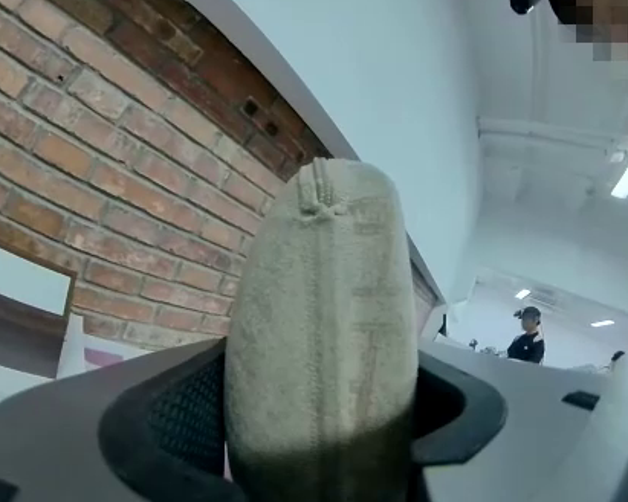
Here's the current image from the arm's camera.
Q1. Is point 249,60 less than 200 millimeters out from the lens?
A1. No

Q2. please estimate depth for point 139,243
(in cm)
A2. Approximately 39.3 centimeters

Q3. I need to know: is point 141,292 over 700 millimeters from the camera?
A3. No

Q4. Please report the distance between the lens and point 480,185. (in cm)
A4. Approximately 225.2 centimeters

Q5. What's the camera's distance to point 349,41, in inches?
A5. Approximately 16.1 inches

